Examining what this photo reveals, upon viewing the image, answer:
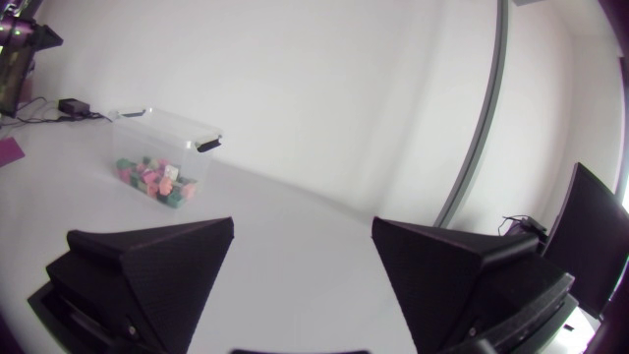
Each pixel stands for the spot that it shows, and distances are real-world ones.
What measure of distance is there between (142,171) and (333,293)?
1.628ft

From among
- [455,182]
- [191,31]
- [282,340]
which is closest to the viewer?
[282,340]

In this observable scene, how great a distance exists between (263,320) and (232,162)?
2.134 feet

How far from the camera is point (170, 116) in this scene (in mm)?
545

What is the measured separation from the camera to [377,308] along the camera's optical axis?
0.363m

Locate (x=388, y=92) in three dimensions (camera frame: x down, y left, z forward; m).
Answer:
(-0.272, -0.310, 0.764)

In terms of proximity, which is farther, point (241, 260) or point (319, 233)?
point (319, 233)

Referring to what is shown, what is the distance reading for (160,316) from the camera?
0.048 metres

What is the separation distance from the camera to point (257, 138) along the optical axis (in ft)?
2.667

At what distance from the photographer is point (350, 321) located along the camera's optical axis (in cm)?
31.8

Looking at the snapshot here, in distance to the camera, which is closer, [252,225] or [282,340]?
[282,340]

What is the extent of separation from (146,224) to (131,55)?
0.866m

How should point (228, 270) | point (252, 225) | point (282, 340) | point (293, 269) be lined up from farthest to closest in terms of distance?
point (252, 225) → point (293, 269) → point (228, 270) → point (282, 340)

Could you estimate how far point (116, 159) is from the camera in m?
0.422

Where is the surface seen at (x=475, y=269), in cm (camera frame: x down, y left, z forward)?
(2.8, -4.5, 4.2)

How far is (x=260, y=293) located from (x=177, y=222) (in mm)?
235

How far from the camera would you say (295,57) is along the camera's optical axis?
73.4 centimetres

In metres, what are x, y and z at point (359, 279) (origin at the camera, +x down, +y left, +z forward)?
(0.253, -0.119, 0.441)

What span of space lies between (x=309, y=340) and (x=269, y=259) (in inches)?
7.66

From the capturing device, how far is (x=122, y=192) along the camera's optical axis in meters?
0.405

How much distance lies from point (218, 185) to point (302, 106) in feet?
1.296

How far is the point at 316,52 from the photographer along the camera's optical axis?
0.729 metres

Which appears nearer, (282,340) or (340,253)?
(282,340)
